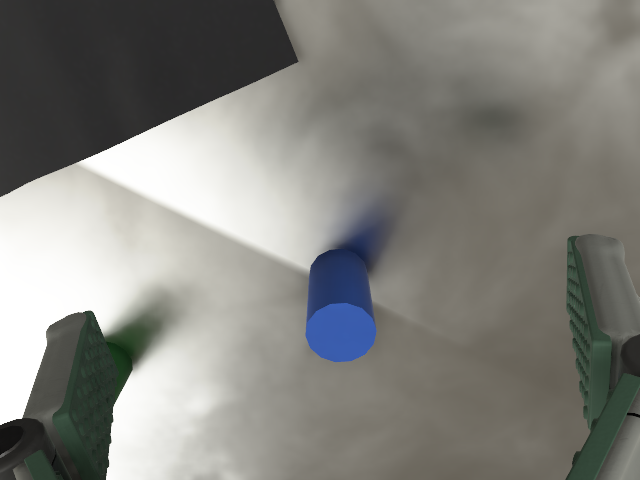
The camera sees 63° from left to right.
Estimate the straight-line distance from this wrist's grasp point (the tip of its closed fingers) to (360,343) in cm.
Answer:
4.1

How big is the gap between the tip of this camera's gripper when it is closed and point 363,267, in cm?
6.7

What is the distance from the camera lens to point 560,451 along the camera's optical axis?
272mm

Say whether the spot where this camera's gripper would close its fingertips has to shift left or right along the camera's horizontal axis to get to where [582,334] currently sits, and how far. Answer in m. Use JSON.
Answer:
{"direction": "right", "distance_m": 0.058}

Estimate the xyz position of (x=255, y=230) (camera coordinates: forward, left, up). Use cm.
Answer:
(22.2, 2.8, 0.4)

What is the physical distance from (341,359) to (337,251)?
0.049m

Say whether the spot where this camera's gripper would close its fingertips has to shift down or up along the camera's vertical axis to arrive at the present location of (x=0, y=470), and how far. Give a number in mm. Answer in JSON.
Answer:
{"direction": "down", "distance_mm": 24}

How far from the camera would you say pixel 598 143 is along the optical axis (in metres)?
0.205

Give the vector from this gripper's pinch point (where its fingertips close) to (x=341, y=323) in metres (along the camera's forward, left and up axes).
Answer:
(0.031, -0.005, -0.010)

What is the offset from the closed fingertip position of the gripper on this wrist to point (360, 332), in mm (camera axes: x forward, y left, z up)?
(33, -12, -13)

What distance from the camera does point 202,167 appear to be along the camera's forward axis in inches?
8.31

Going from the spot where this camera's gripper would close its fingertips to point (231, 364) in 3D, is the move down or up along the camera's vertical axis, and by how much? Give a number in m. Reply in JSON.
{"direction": "down", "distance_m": 0.040}

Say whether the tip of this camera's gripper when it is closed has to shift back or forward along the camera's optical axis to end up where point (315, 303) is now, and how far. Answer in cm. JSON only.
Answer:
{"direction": "forward", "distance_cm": 3.5}

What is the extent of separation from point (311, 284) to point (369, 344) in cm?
3.6

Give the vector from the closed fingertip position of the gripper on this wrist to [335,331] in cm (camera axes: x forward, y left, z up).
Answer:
(3.3, -0.3, -1.3)

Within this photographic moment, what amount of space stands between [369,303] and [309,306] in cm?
2.3

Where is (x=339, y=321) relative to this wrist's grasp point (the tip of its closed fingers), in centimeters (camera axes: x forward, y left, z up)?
(3.1, -0.5, -0.9)

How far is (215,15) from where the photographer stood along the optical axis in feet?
0.613

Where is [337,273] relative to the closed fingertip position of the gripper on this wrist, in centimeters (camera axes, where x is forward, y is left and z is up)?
(4.8, -0.4, 0.7)

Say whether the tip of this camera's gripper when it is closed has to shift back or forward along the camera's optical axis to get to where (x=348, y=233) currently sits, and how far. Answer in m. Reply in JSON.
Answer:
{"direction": "forward", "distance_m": 0.066}
